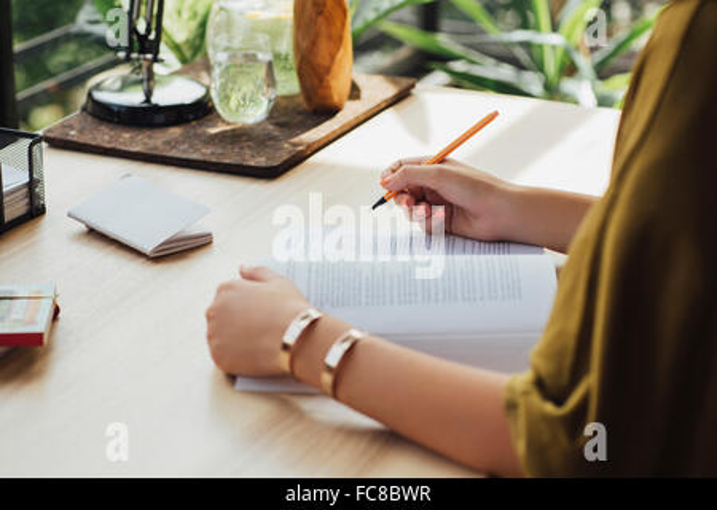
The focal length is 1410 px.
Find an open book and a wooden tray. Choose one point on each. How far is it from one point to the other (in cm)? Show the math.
Open book: pixel (438, 305), depth: about 116.3 cm
Wooden tray: pixel (227, 137), depth: about 160.7 cm
Offset across the image: about 27.8 cm
Depth offset = 160.7 - 116.3 = 44.4 cm
Total distance = sqrt(offset across the image^2 + depth offset^2) = sqrt(27.8^2 + 44.4^2) = 52.4 cm
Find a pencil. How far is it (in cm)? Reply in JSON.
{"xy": [445, 152], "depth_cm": 139.7}
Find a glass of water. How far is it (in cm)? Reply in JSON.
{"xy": [242, 75], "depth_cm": 159.4}
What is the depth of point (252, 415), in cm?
113.0
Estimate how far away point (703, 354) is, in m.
0.998
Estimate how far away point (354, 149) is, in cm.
160.9
